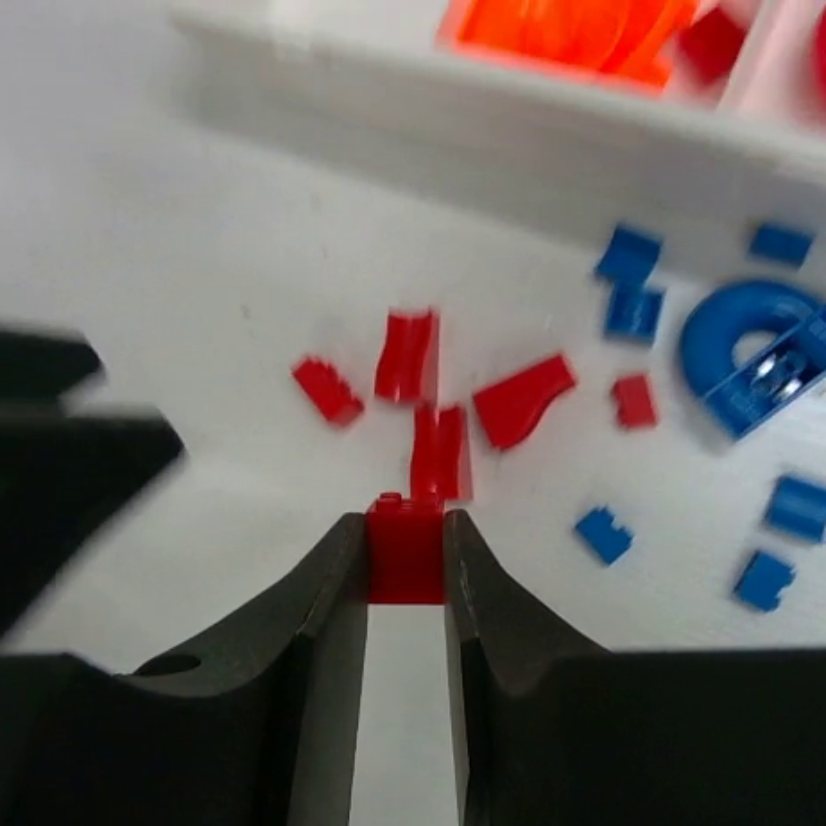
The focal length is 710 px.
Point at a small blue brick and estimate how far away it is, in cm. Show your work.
Pixel: (610, 538)
Endpoints: (586, 516), (623, 553)
Span in the image = √((623 − 586)² + (553 − 516)²) = 52 px
Actual span ≈ 1.5 cm
Depth = focal length × actual span / span in the image = 710 × 1.5 / 52 = 20.5 cm
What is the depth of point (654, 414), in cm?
21.4
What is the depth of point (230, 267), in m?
0.272
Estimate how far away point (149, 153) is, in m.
0.289
